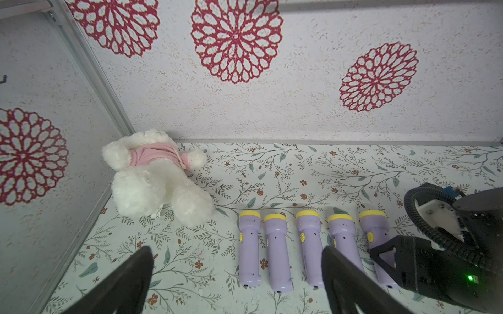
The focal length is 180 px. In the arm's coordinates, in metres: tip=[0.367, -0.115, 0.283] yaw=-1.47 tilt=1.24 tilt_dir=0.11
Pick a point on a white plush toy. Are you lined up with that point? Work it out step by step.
White plush toy: pixel (151, 183)
Going straight down, the gripper lands at: (245, 311)
Offset right in the picture ≈ -0.141 m
Offset up in the picture ≈ 0.133 m
Picture right, in the arm's axes = (cos(yaw), sin(yaw)) = (cos(-1.47), sin(-1.47)) = (0.101, -0.995)
Picture up, in the arm's axes = (-sin(yaw), cos(yaw)) = (0.995, 0.101)
Move = offset right · picture right + offset up · picture up = -0.141 · (0.101, -0.995) + 0.133 · (0.995, 0.101) = (0.118, 0.154) m
Goal = tip + move = (0.367, -0.115) + (0.118, 0.154) = (0.485, 0.039) m
Length of the move = √(0.118² + 0.154²) = 0.194 m
Lined up (within 0.02 m)? 0.194 ≥ 0.02, so no
